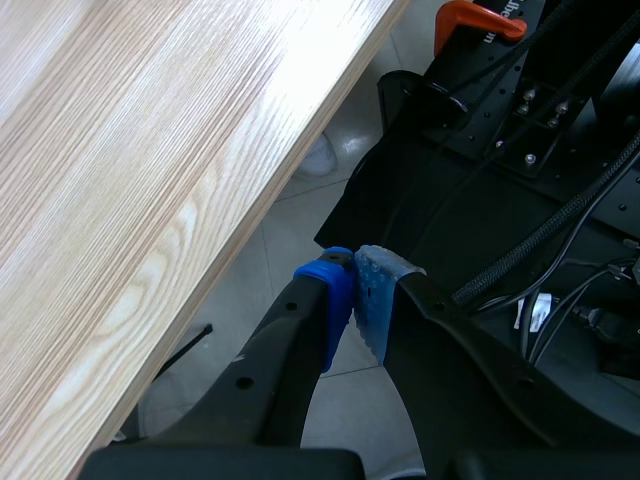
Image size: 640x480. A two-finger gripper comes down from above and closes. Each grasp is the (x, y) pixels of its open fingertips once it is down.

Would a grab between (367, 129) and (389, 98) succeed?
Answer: No

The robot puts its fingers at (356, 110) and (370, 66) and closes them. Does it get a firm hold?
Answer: No

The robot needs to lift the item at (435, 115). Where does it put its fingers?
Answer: [[390, 112], [406, 67]]

